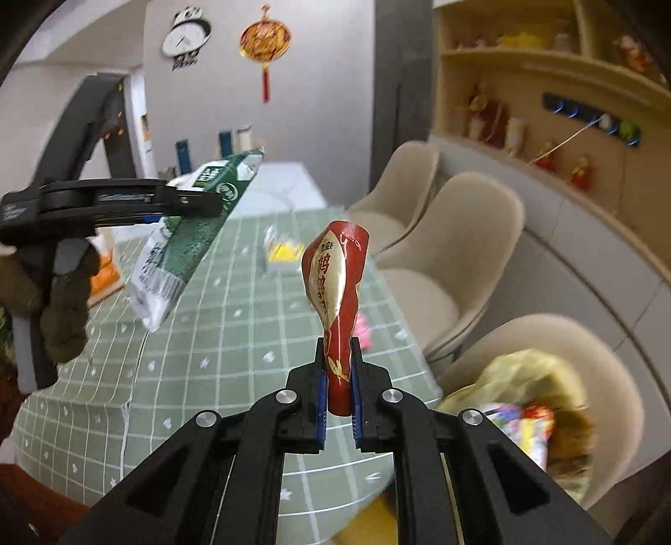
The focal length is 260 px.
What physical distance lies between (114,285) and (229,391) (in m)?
0.411

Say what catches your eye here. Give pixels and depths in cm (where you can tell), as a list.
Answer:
- pouch (185, 239): 16.8 cm
- green checked tablecloth (235, 344): 36.4 cm
- yellow trash bag (526, 399): 26.6 cm
- pink toy (362, 330)

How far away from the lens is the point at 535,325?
0.271 meters

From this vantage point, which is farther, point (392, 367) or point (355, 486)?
point (392, 367)

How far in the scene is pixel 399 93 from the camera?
4.302 feet

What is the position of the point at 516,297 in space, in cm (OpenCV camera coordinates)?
(68.5, 5.7, 80.6)

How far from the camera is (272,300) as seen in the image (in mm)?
439

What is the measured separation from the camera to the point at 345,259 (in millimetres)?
109

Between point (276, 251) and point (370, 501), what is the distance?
444 millimetres

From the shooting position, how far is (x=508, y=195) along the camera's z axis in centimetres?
65.5

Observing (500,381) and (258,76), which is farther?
(258,76)

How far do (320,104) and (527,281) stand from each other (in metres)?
1.848

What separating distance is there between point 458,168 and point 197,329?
1.180 meters

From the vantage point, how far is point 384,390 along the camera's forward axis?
80 mm

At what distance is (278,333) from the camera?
386 millimetres

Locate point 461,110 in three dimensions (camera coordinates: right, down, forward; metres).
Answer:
(0.638, -0.870, 0.990)

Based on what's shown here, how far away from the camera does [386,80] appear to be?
4.551 ft

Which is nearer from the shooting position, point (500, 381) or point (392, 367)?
point (500, 381)
